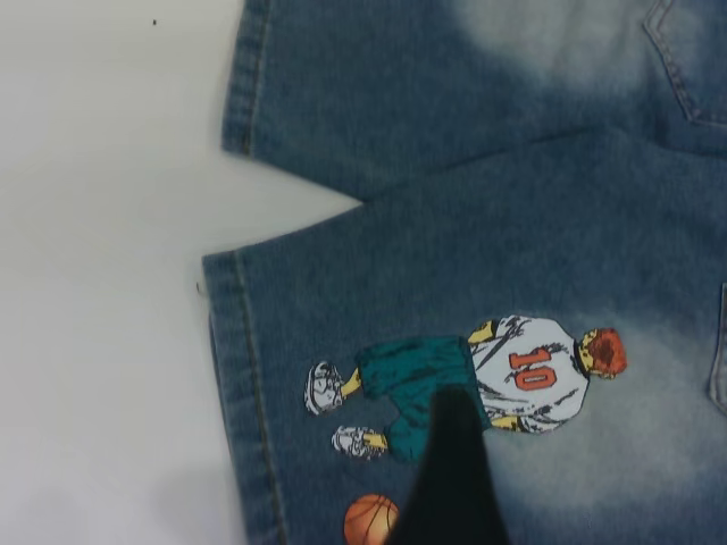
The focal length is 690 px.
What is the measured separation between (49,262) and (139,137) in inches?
2.40

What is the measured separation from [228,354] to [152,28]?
0.142m

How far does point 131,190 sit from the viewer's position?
0.281 meters

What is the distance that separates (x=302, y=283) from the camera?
27.3cm

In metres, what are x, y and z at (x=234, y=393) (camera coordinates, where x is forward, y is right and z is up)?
(0.263, -0.051, -0.043)

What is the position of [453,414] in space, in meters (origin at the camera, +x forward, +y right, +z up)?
(0.114, 0.014, -0.022)

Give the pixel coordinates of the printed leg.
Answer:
(375, 295)

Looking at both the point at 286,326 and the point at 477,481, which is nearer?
the point at 477,481

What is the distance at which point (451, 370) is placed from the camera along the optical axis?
0.272 meters

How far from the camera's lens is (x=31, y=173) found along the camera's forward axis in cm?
27.7

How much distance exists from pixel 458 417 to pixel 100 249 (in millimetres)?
204

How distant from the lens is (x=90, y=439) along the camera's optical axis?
0.258m

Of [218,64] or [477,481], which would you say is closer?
[477,481]

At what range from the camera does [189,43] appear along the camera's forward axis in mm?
296

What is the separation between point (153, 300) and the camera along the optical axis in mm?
273

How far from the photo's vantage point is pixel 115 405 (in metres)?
0.263

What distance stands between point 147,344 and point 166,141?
0.275ft
